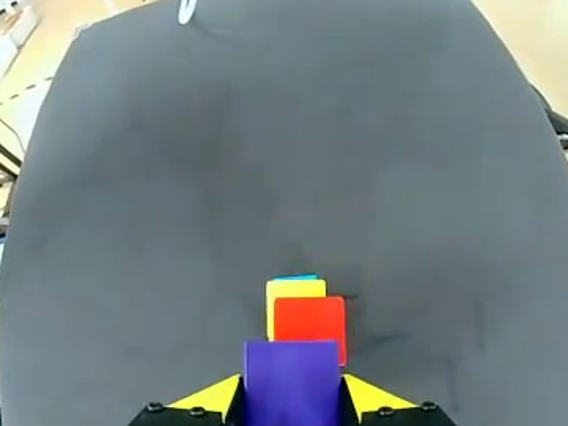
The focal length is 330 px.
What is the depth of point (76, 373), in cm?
24.3
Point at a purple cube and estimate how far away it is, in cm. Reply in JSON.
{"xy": [291, 376], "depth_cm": 11.5}
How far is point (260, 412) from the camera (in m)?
0.111
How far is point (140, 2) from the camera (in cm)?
168.7
